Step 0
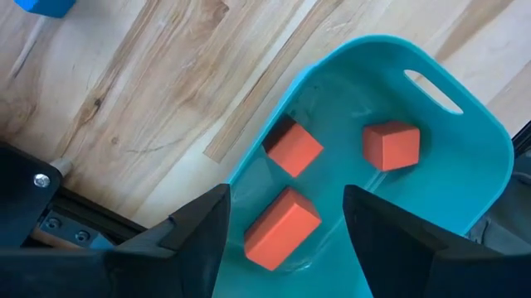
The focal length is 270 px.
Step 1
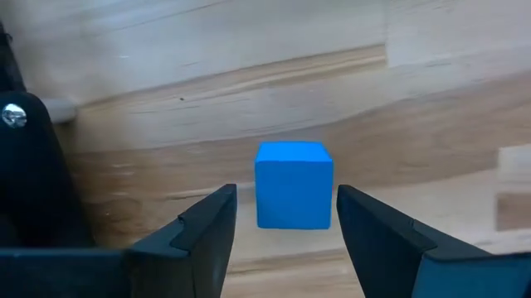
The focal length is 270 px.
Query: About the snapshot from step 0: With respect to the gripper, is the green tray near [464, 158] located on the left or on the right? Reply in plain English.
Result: The lateral correction needed for the green tray near [464, 158] is to the right.
